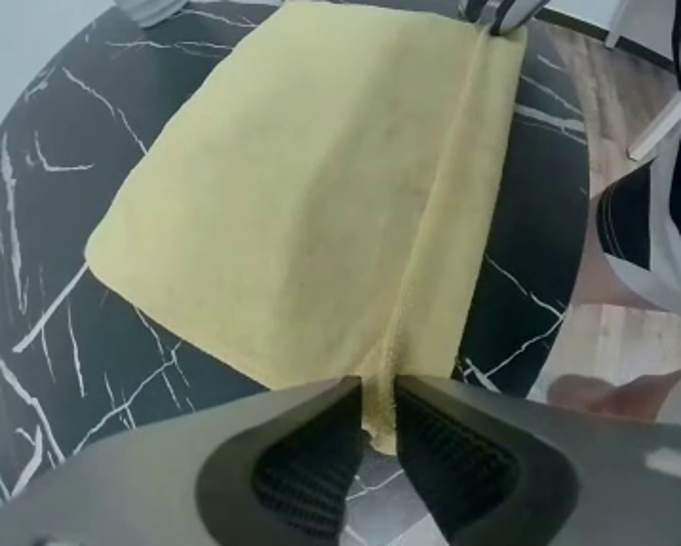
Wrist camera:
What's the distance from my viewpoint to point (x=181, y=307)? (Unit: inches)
5.5 inches
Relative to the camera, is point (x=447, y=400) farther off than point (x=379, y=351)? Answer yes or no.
no
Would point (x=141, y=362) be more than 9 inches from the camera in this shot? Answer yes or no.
no
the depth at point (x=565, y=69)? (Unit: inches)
5.5 inches
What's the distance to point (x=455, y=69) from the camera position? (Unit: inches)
5.8 inches
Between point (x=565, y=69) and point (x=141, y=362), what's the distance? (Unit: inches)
12.9 inches
